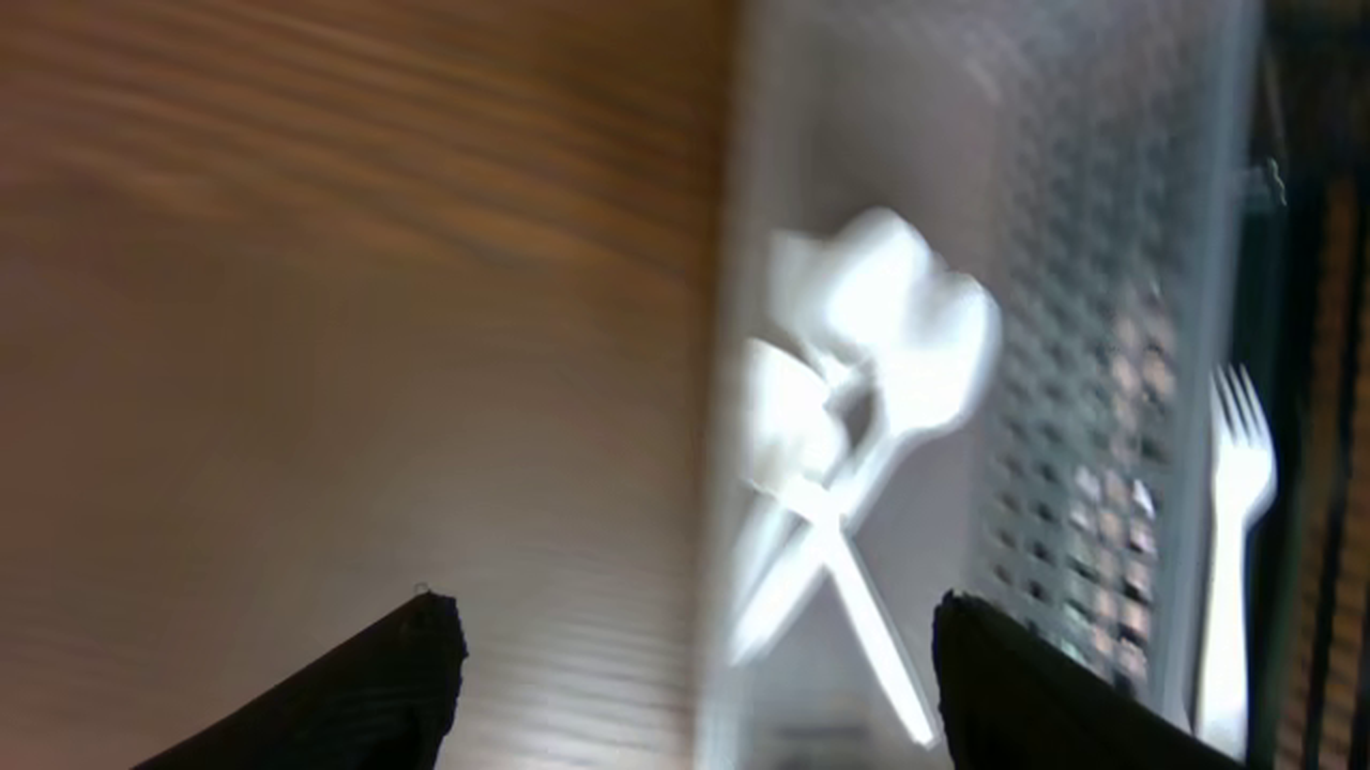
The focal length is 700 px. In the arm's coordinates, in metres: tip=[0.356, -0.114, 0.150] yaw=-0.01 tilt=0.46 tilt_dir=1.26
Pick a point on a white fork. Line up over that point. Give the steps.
White fork: at (1244, 448)
Going straight down, the gripper lands at: (620, 470)
Offset right in the image ~ 0.251 m
Offset up in the image ~ 0.010 m
Image right, in the arm's axes = (cos(yaw), sin(yaw)) = (cos(-0.01), sin(-0.01)) = (1.000, -0.010)
Image up, in the arm's axes = (-sin(yaw), cos(yaw)) = (0.010, 1.000)
Move = offset right * image right + offset up * image up = 0.251 * (1.000, -0.010) + 0.010 * (0.010, 1.000) = (0.251, 0.007) m
Target = tip + move = (0.356, -0.114) + (0.251, 0.007) = (0.607, -0.107) m
Length of the move = sqrt(0.251**2 + 0.007**2) = 0.251 m
Lined up before the move (within 0.02 m)? 0.251 >= 0.02, so no
